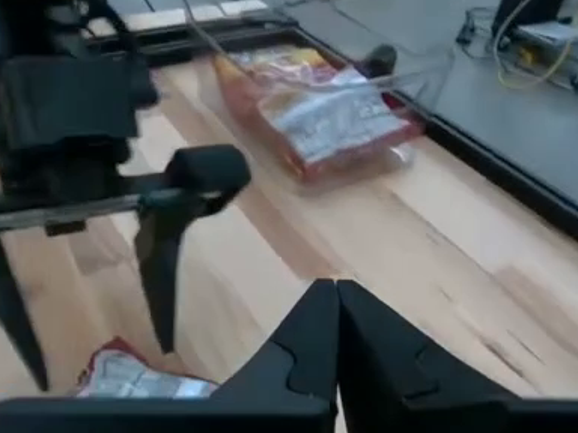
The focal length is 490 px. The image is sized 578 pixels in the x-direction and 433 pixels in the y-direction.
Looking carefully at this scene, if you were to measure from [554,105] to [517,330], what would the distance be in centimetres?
247.5

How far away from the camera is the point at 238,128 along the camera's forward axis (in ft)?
1.651

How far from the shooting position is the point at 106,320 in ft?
1.066

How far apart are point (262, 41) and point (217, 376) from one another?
18.81 inches

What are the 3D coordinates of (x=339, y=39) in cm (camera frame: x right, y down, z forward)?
(6.3, -22.0, 61.0)

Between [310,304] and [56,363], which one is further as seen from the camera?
[56,363]

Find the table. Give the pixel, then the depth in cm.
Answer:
[345,245], 39.6 cm

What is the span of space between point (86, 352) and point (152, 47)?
1.412 ft

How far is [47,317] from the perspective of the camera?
1.062 feet

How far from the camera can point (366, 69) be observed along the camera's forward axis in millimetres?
576

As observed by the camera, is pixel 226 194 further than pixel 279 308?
No

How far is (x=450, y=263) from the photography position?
1.278ft

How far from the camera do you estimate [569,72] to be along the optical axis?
2611mm

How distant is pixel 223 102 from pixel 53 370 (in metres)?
0.315

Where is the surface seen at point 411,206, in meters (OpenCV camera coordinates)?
(0.110, -0.009, 0.441)

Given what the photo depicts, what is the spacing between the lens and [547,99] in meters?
2.472

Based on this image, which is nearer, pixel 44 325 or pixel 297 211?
pixel 44 325

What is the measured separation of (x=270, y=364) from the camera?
68 mm
